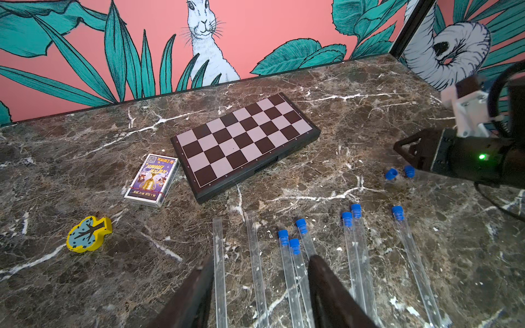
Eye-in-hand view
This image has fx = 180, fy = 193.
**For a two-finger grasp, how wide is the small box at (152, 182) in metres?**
Just about 0.065 m.

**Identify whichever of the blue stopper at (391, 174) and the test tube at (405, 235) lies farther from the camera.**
The blue stopper is further away.

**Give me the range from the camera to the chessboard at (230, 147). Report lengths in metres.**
I'd say 0.364 m.

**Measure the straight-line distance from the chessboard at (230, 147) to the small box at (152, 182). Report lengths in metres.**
About 0.152 m apart.

